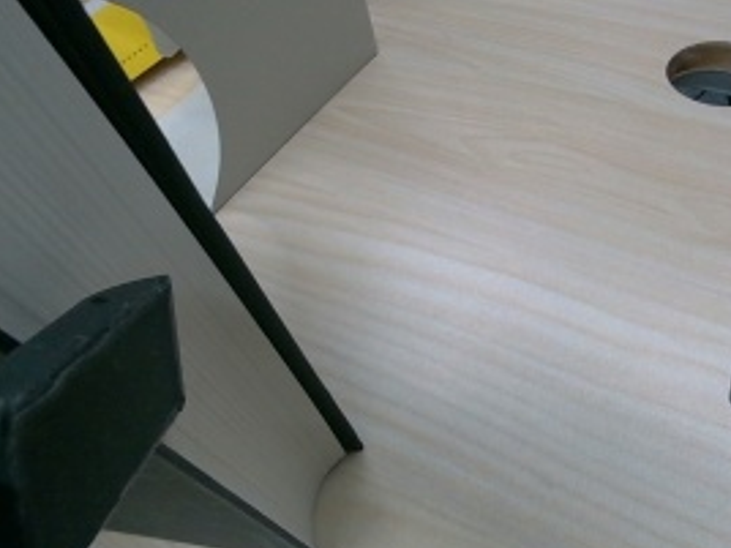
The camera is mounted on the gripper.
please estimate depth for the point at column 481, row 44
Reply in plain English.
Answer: The point at column 481, row 44 is at a depth of 31.8 cm.
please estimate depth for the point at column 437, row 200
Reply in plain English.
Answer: The point at column 437, row 200 is at a depth of 26.1 cm.
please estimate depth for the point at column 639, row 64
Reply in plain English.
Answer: The point at column 639, row 64 is at a depth of 28.4 cm.
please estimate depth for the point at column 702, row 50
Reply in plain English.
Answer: The point at column 702, row 50 is at a depth of 28.5 cm.
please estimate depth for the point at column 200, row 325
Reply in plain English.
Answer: The point at column 200, row 325 is at a depth of 11.5 cm.
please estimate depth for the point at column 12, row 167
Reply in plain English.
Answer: The point at column 12, row 167 is at a depth of 7.8 cm.
